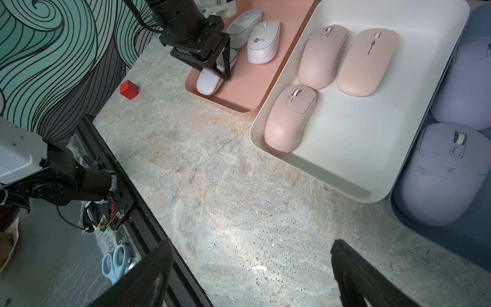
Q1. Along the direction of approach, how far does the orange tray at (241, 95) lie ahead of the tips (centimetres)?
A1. 29.6

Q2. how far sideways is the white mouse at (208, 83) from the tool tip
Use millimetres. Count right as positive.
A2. -85

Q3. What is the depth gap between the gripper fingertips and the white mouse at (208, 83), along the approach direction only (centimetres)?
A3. 31.2

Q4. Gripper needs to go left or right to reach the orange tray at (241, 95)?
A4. left

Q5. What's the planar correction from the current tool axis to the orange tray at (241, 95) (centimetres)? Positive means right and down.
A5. (-1.8, -2.8)

